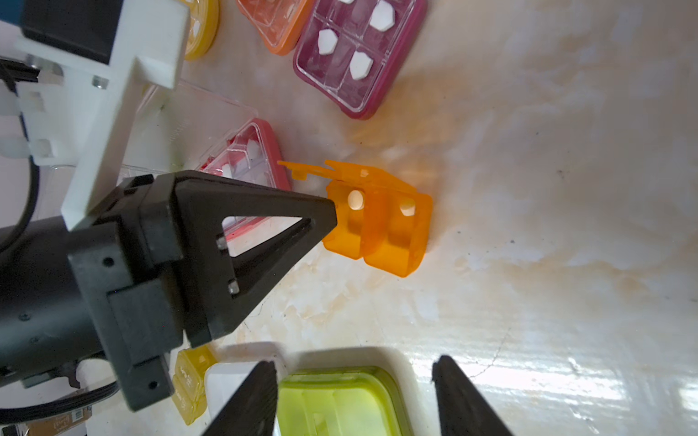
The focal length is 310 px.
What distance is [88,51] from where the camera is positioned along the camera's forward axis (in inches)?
4.55

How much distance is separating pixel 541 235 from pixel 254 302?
0.141 meters

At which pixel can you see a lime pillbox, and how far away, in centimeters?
(344, 422), 19.0 centimeters

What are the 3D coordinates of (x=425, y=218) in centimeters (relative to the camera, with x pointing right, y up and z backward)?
(4.1, 0.0, -16.3)

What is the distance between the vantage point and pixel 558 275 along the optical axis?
13.6cm

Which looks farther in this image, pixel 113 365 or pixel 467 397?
pixel 113 365

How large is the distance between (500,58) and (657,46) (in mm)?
55

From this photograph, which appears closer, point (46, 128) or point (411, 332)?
point (46, 128)

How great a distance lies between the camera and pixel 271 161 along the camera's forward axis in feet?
0.719

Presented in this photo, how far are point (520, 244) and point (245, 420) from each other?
0.130 m

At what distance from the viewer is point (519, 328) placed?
0.483 ft

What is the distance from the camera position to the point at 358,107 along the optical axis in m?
0.172

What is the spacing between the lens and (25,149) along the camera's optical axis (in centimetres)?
12.3

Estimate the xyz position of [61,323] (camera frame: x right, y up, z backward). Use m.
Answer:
(-0.112, -0.038, -0.124)

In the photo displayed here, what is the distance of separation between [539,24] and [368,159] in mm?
103

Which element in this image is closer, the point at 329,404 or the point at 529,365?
the point at 529,365

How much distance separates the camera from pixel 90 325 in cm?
12.8

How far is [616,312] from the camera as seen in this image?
0.125 meters
